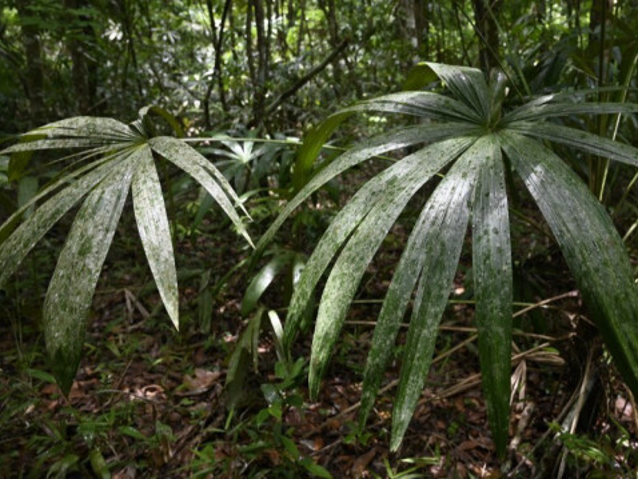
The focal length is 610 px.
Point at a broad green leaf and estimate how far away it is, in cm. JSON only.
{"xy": [494, 291], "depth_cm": 101.5}
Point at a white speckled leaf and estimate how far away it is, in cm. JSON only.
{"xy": [434, 279], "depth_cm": 104.9}
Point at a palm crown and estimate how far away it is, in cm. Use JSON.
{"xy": [447, 219], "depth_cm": 114.0}
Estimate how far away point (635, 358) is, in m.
1.001
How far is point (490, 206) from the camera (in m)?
1.149
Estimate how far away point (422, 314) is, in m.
1.021
